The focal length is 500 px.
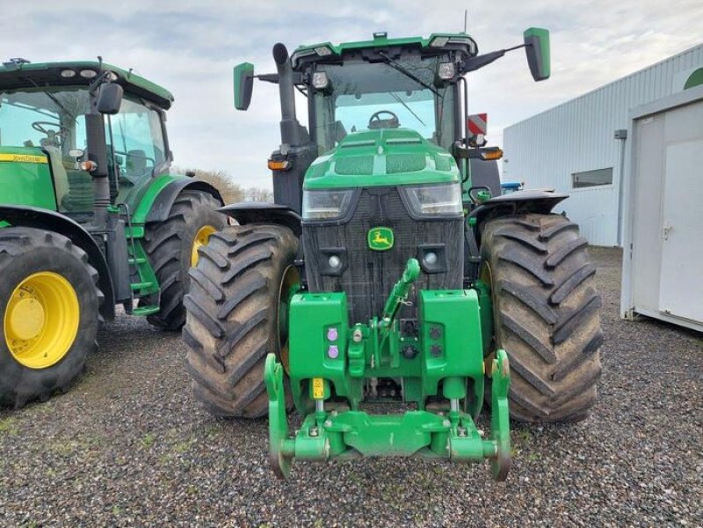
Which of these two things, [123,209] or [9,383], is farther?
[123,209]

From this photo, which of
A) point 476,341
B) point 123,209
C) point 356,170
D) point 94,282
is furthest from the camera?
point 123,209

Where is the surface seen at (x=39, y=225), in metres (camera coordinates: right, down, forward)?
(-2.61, -0.32, 4.14)

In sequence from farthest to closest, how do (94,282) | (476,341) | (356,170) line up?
(94,282), (356,170), (476,341)

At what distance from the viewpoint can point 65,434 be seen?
3215mm

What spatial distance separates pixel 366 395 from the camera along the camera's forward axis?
8.73 ft

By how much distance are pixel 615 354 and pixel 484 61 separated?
9.63ft

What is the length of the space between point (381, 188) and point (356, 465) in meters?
1.48

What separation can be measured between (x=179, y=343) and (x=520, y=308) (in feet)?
13.1

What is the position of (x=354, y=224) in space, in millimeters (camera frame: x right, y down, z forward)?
(16, -204, 2582)

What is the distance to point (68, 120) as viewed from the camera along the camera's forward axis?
4980 mm

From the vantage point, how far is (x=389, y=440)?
2.15 metres

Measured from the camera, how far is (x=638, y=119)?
231 inches

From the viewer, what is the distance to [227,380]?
271 centimetres

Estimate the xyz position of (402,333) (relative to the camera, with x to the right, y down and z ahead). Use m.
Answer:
(0.27, 0.36, 2.58)

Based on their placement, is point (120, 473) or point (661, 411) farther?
point (661, 411)

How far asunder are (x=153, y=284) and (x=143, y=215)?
2.50 feet

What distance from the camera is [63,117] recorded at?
16.3ft

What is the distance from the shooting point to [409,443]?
214cm

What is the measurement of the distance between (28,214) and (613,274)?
971 cm

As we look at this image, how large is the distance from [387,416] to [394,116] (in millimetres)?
2240

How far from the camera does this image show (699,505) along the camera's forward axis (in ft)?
7.48
